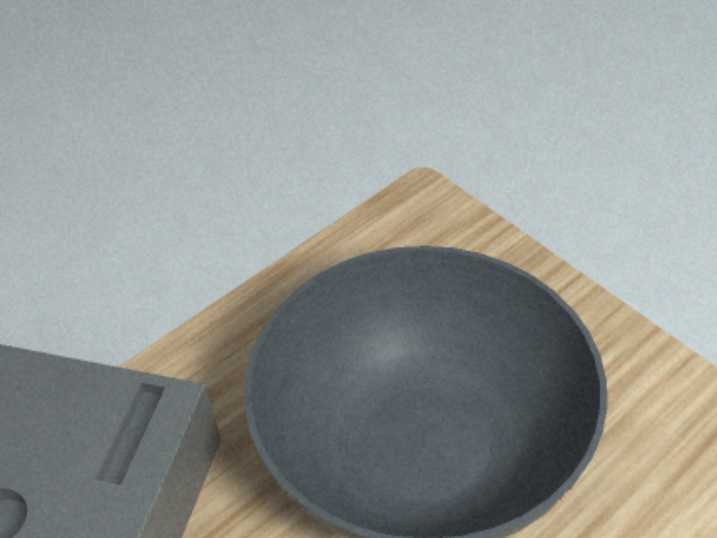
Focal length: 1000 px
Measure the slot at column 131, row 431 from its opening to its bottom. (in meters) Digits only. 0.007
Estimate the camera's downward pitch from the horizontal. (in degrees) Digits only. 49
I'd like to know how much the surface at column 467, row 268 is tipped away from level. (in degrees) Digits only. 78
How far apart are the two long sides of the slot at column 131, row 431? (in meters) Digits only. 0.011
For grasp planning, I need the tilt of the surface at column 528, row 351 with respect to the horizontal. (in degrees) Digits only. 55
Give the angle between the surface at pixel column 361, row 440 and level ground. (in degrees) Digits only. 3
